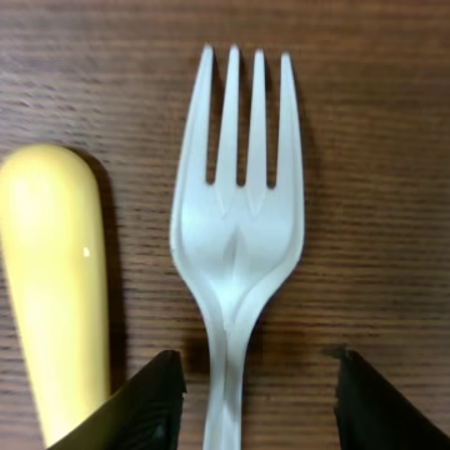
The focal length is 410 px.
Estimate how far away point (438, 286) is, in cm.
10.6
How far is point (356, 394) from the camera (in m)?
0.076
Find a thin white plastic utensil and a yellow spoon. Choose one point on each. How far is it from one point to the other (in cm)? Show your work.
Thin white plastic utensil: at (235, 224), depth ≈ 9.2 cm
Yellow spoon: at (46, 206), depth ≈ 8.8 cm
Difference in the image plane ≈ 4.1 cm
Depth difference = 9.2 − 8.8 = 0.4 cm
Distance = √(difference in the image plane² + depth difference²) = √(4.1² + 0.4²) = 4.1 cm
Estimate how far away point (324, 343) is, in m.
0.106
